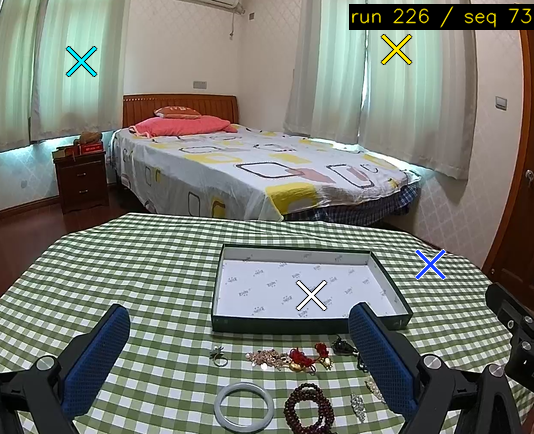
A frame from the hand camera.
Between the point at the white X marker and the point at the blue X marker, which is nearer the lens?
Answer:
point at the white X marker
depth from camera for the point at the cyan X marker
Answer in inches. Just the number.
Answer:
63.5
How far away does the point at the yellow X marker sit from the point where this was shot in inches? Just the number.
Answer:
58.3
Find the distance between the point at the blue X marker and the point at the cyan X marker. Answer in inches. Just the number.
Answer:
107.4
